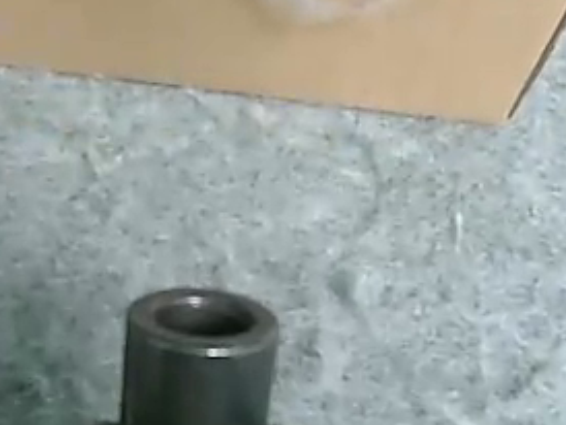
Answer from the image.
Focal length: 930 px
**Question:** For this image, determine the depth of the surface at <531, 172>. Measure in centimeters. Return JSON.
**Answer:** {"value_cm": 25.6}

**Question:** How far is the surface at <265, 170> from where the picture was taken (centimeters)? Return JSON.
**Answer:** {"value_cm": 24.0}

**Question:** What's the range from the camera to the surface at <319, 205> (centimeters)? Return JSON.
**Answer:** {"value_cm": 23.6}

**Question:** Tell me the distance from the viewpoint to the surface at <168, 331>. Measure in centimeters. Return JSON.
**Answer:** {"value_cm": 12.5}

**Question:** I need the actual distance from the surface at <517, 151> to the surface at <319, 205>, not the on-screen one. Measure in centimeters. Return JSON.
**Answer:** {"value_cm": 6.1}

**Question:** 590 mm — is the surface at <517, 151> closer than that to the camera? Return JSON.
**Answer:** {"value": true}

